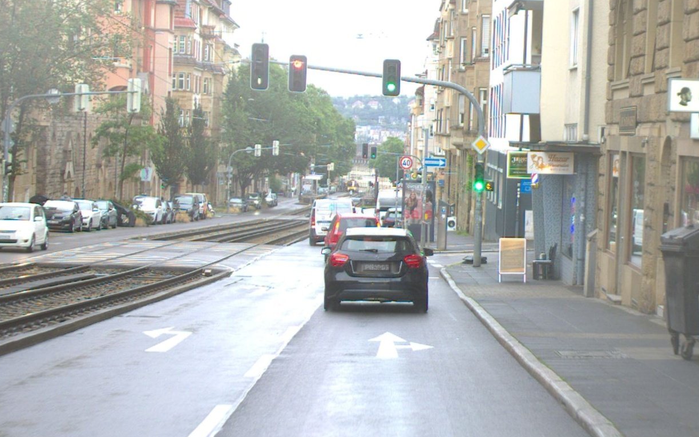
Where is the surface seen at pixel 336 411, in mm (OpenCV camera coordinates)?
(-97, 1481, 15092)

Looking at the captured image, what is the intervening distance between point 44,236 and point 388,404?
47.0 meters

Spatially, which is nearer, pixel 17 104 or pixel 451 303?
pixel 451 303

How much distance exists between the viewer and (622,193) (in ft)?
124

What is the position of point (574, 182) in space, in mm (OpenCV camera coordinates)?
(5562, -880, 48204)

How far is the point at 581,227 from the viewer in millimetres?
48198

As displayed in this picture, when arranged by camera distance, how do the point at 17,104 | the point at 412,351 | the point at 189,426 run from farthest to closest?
the point at 17,104 → the point at 412,351 → the point at 189,426

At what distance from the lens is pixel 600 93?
145 feet

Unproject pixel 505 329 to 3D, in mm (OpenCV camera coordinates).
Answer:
(2107, 1491, 26407)

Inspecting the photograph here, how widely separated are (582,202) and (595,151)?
419 centimetres

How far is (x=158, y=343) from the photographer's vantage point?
22.5m

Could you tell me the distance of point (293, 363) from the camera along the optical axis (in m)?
20.4

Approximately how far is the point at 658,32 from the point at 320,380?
17166 mm

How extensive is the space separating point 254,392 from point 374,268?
15.8m

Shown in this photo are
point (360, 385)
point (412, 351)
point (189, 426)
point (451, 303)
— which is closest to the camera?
point (189, 426)

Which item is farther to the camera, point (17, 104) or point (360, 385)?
point (17, 104)

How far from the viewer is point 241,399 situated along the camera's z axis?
16131 millimetres

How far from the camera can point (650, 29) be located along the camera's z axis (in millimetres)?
36173

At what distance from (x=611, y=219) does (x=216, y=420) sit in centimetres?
3063

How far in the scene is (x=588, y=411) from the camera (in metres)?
15.3

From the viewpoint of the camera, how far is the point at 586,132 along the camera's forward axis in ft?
154

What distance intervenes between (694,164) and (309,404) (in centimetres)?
1401
